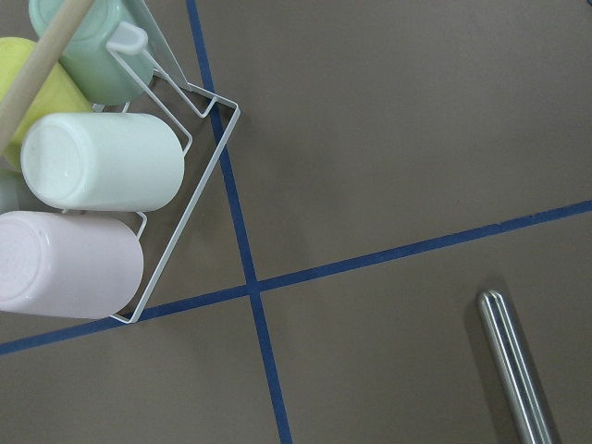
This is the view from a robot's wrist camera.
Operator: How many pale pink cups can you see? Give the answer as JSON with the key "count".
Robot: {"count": 1}
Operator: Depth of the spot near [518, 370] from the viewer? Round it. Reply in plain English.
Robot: Judging by eye, the spot near [518, 370] is 36 cm from the camera.
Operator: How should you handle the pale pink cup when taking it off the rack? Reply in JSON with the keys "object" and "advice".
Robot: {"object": "pale pink cup", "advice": "Grip it gently around its sides and ease it clear of the wire rack without knocking the cups next to it."}
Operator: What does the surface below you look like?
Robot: It is a flat grey-brown surface crossed by dark blue lines.
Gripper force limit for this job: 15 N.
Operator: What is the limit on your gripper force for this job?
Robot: 15 N
